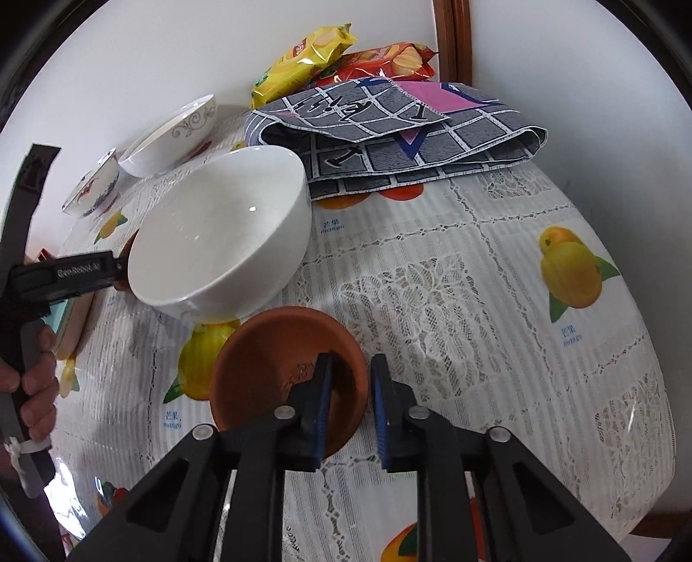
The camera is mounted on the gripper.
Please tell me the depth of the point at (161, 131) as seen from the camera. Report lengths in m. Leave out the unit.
0.340
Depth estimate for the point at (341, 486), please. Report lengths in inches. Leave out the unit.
4.0
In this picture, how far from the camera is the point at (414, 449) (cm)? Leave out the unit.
6.6
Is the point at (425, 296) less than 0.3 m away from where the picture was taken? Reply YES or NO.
YES.
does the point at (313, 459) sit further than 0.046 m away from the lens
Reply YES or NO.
YES.
